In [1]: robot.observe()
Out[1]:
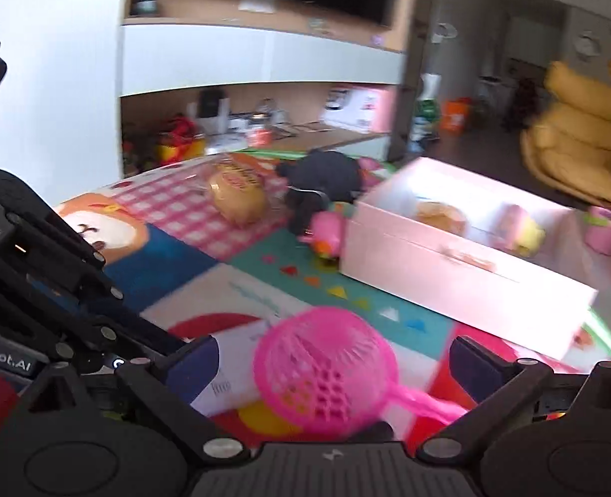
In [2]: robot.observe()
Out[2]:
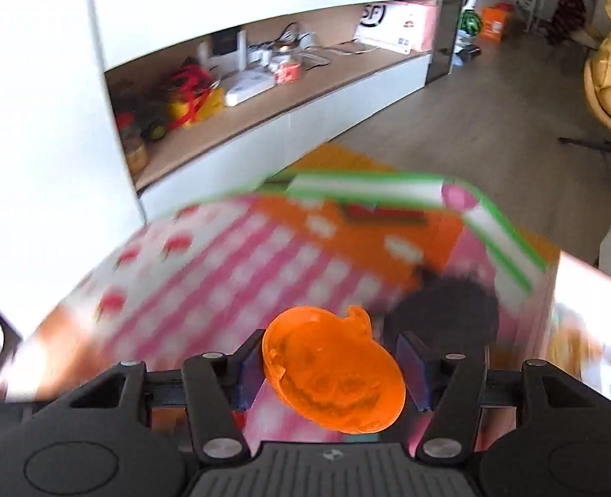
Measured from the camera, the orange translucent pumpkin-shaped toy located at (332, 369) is 4.5 inches away.
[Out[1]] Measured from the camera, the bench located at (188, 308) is 10.4 inches away.
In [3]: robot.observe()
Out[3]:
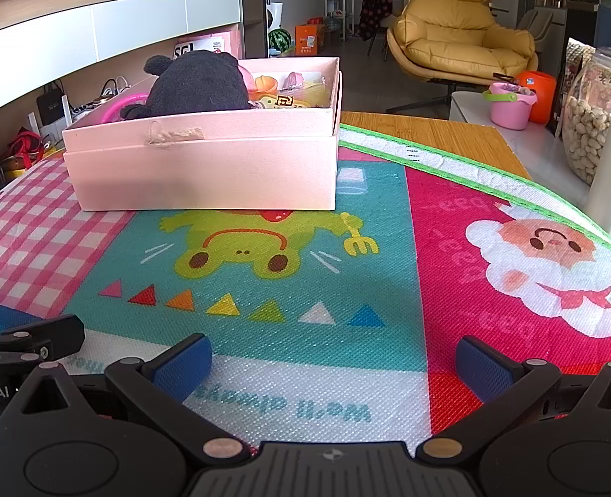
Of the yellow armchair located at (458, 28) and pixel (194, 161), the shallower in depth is pixel (194, 161).
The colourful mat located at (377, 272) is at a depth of 7.6 inches.
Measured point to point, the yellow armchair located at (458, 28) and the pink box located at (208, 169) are 83.6 inches apart.
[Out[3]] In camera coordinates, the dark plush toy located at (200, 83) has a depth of 8.7 inches.
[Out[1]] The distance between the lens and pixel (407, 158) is 103.6 inches.
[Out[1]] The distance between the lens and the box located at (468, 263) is 10.0 inches.
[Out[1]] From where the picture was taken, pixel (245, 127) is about 62.0 inches away.
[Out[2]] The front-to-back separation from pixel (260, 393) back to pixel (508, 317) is 1.5 inches.
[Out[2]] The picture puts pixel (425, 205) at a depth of 15.1 inches.
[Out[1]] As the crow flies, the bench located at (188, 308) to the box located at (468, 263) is 8.2 inches.
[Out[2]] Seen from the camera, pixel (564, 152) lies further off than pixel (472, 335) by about 52.2 inches.
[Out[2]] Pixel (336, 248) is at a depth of 13.5 inches.
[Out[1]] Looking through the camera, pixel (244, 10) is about 48.0 inches away.
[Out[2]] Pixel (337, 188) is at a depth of 15.8 inches.
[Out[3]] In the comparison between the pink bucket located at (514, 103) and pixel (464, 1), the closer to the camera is the pink bucket located at (514, 103).
